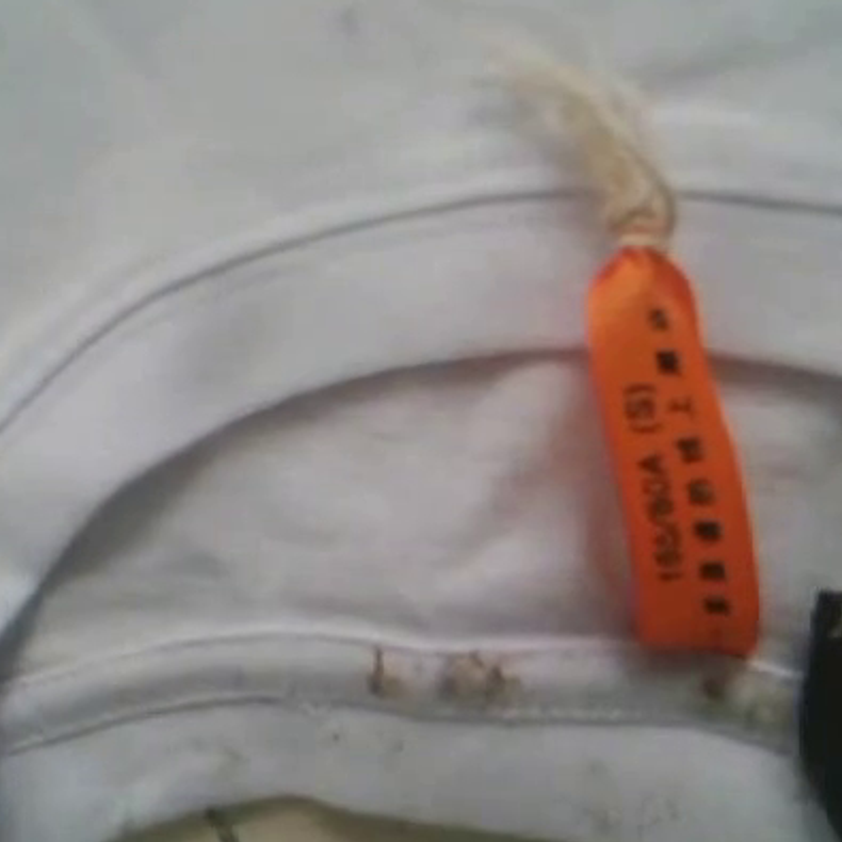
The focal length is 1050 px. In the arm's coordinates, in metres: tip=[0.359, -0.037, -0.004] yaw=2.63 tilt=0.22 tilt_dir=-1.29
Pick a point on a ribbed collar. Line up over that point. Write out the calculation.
Ribbed collar: pixel (342, 685)
Where the gripper would land: (409, 636)
Gap right in the image ≈ -0.009 m
Gap up in the image ≈ -0.007 m
Image right, in the arm's axes = (cos(yaw), sin(yaw)) = (cos(2.63), sin(2.63)) = (-0.872, 0.490)
Image up, in the arm's axes = (-sin(yaw), cos(yaw)) = (-0.490, -0.872)
Move = gap right * image right + gap up * image up = -0.009 * (-0.872, 0.490) + (-0.007) * (-0.490, -0.872) = (0.011, 0.002) m
New position = tip + move = (0.359, -0.037) + (0.011, 0.002) = (0.370, -0.035) m
Length of the move = sqrt(0.011^2 + 0.002^2) = 0.011 m
Lined up before moving (within 0.02 m)? 0.011 < 0.02, so yes
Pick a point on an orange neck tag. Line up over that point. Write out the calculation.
Orange neck tag: pixel (672, 450)
Where the gripper would land: (409, 636)
Gap right in the image ≈ 0.029 m
Gap up in the image ≈ 0.028 m
Image right, in the arm's axes = (cos(yaw), sin(yaw)) = (cos(2.63), sin(2.63)) = (-0.872, 0.490)
Image up, in the arm's axes = (-sin(yaw), cos(yaw)) = (-0.490, -0.872)
Move = gap right * image right + gap up * image up = 0.029 * (-0.872, 0.490) + 0.028 * (-0.490, -0.872) = (-0.039, -0.010) m
New position = tip + move = (0.359, -0.037) + (-0.039, -0.010) = (0.320, -0.047) m
Length of the move = sqrt((-0.039)^2 + (-0.010)^2) = 0.040 m
Lined up before moving (within 0.02 m)? 0.040 >= 0.02, so no
